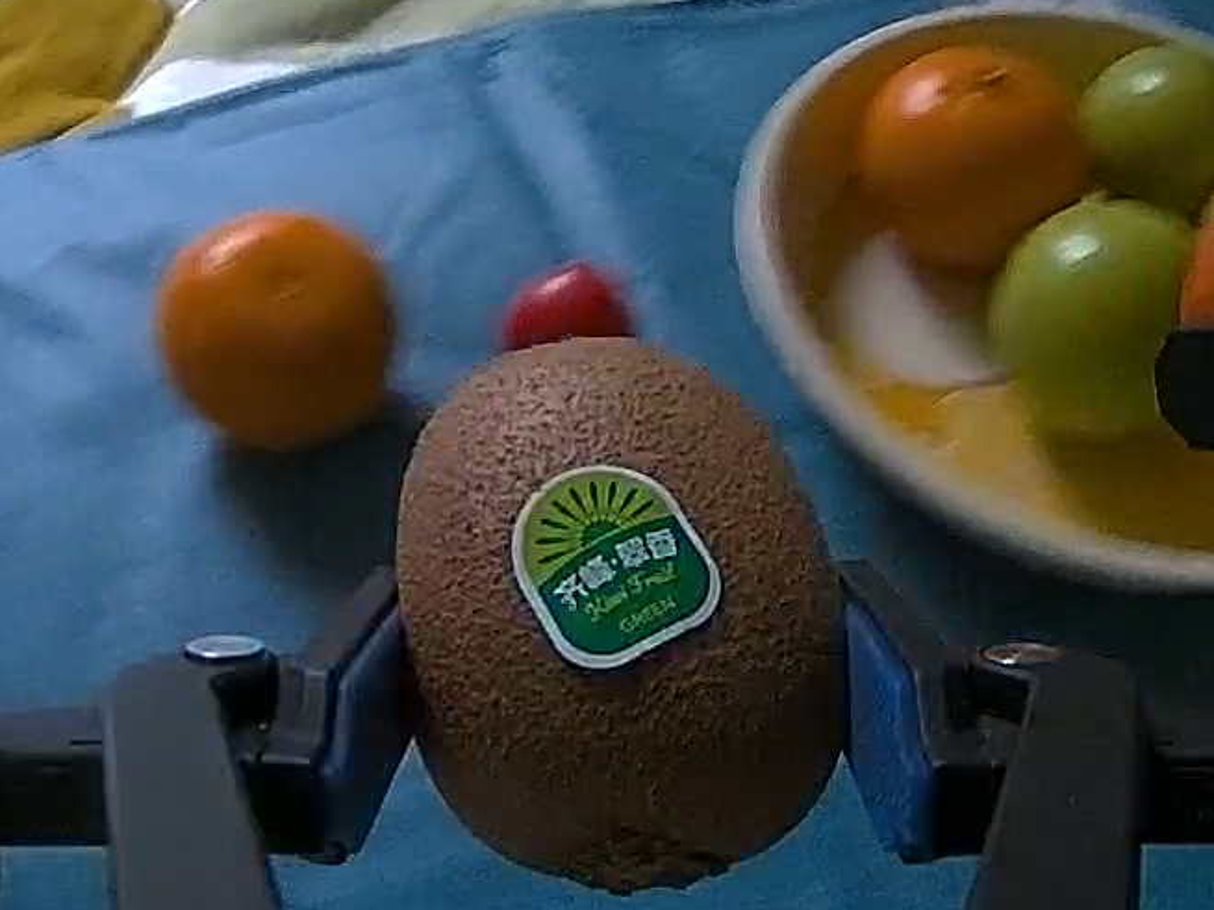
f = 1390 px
In reality, the brown kiwi is 4.1 cm wide.
The nearer to the camera, of the brown kiwi and the bowl, is the brown kiwi.
